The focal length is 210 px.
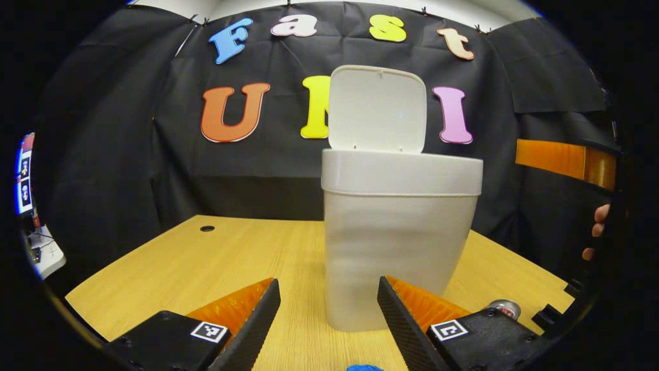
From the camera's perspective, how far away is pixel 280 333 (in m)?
0.204

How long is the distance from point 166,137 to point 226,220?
0.508m

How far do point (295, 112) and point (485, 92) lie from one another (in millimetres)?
864

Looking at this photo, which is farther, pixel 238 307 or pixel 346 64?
pixel 346 64

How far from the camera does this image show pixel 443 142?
0.705 metres

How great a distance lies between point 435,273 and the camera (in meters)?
0.198

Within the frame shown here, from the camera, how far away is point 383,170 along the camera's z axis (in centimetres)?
17.3

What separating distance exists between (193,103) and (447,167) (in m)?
0.933

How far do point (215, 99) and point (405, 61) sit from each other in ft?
2.644

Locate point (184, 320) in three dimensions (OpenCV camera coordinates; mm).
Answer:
(-70, 72, 58)

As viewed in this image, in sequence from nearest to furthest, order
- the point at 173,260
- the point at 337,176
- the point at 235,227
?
the point at 337,176, the point at 173,260, the point at 235,227

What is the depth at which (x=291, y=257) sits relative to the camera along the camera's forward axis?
45.4cm

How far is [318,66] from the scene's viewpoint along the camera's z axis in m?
0.709

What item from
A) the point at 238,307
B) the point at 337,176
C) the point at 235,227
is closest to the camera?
the point at 238,307

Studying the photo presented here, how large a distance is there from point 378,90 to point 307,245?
1.472 feet

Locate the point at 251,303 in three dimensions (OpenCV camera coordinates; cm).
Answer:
(-4.7, 7.9, 9.8)

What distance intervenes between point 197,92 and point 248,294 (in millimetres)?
934

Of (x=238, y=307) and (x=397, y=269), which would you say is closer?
(x=238, y=307)

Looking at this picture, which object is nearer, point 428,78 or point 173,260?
point 173,260

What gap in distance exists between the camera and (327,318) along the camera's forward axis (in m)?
0.230

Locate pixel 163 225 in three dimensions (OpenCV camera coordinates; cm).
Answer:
(-76.5, 19.6, 70.5)

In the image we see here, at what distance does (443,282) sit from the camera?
0.203 meters

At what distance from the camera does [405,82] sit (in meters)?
0.323
